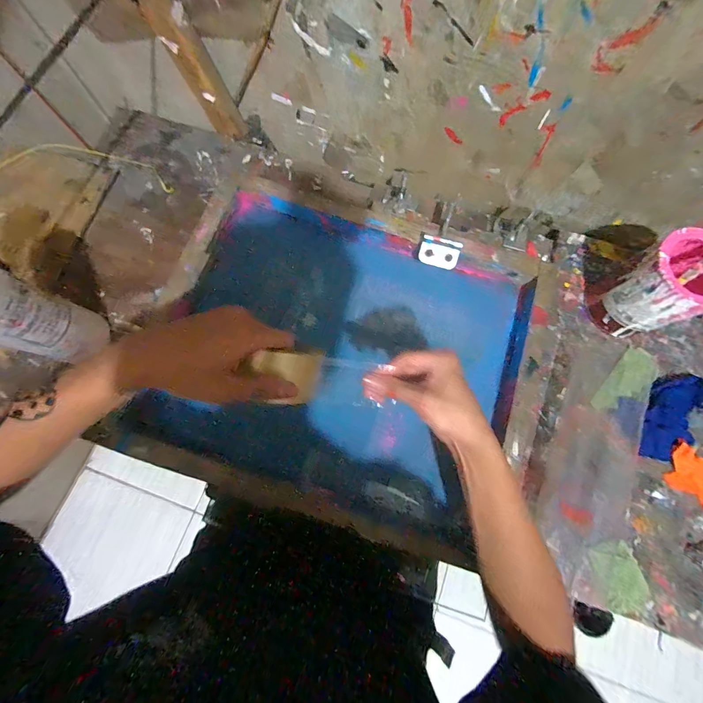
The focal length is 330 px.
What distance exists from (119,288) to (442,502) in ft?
1.960

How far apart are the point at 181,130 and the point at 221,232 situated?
0.861 feet

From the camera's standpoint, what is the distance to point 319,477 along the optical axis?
47.2 centimetres

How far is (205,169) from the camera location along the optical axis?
1.969 feet

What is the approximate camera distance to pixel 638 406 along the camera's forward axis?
0.450m

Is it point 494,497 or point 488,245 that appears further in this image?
point 488,245

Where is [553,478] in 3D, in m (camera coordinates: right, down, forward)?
(0.289, 0.182, 0.476)

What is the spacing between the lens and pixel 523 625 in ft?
1.024

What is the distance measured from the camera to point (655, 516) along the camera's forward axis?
1.569 ft

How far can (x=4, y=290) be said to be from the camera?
35.4 centimetres

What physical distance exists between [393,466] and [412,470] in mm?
27

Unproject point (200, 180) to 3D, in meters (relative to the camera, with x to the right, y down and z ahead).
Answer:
(-0.270, -0.305, 0.595)

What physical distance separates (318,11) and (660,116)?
0.445 meters

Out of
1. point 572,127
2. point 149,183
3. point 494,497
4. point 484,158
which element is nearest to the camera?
point 494,497

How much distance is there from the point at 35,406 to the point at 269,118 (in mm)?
586

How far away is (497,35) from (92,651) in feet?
2.481

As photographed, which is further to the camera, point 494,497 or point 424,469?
point 424,469

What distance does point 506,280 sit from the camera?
0.559 metres

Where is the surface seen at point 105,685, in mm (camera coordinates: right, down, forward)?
(-221, 301, 300)

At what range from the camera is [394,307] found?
1.794 ft

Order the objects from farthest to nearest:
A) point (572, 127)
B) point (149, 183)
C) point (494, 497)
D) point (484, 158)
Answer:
point (149, 183), point (484, 158), point (572, 127), point (494, 497)

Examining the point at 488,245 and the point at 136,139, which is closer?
the point at 488,245

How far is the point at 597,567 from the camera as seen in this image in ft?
1.501
